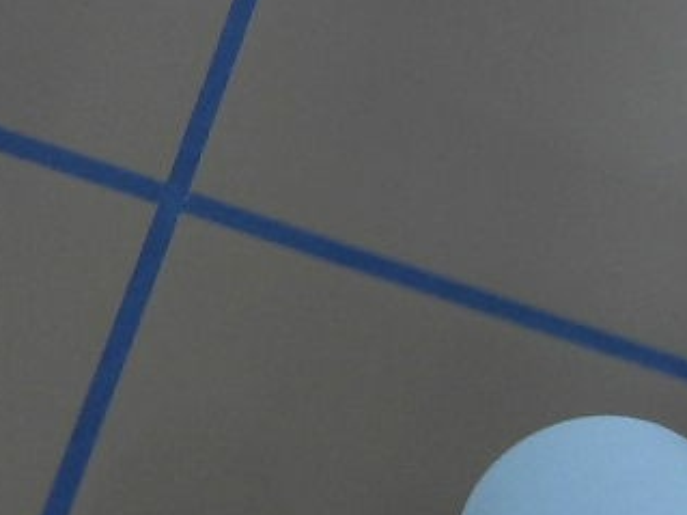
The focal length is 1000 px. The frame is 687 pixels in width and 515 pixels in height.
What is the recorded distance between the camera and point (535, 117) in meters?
0.469

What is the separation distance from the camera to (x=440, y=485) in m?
0.433

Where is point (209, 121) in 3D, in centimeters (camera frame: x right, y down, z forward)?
(-5.8, -6.0, 44.0)

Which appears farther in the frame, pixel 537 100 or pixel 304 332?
pixel 537 100

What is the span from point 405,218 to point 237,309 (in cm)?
8.5

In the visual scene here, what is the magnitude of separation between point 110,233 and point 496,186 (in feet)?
0.567

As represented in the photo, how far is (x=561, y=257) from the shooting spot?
46.0 cm

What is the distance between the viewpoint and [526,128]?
0.468 m

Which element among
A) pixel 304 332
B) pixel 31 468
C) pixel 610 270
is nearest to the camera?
pixel 31 468

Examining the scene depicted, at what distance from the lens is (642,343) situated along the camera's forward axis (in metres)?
0.461

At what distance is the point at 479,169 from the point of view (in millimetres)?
460

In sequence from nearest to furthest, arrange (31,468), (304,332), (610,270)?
(31,468), (304,332), (610,270)

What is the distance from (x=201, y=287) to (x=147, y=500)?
8.8 cm

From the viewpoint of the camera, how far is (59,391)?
411mm

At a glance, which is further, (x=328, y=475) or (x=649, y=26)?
(x=649, y=26)

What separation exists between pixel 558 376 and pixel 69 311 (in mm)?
214

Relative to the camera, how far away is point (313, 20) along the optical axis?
1.498 ft

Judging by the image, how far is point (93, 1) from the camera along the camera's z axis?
0.439 metres

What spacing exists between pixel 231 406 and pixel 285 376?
0.025m

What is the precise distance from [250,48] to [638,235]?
0.201 meters

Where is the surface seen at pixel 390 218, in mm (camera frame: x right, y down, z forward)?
(21, -17, 448)

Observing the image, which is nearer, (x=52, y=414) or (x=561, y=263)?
(x=52, y=414)

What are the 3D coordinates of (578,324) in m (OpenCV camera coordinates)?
(0.108, 0.031, 0.456)
